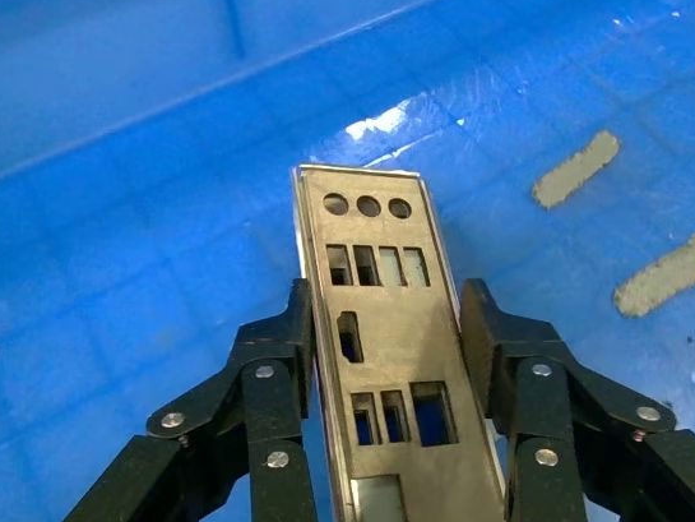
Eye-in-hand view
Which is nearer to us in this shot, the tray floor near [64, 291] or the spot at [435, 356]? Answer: spot at [435, 356]
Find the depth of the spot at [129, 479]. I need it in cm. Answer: 9.0
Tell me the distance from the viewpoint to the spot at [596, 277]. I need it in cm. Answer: 18.5
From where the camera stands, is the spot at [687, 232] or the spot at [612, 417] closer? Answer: spot at [612, 417]
